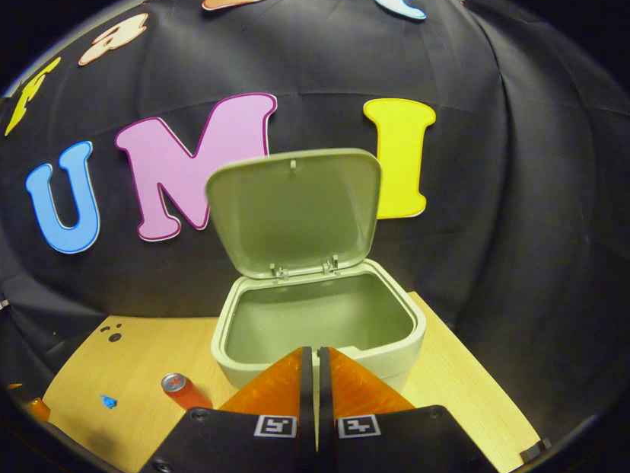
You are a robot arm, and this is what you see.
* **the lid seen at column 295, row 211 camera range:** 28 centimeters
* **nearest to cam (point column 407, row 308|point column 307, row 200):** point column 407, row 308
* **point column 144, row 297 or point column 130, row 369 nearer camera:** point column 130, row 369
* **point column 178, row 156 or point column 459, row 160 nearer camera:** point column 178, row 156
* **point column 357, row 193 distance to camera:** 28 centimeters
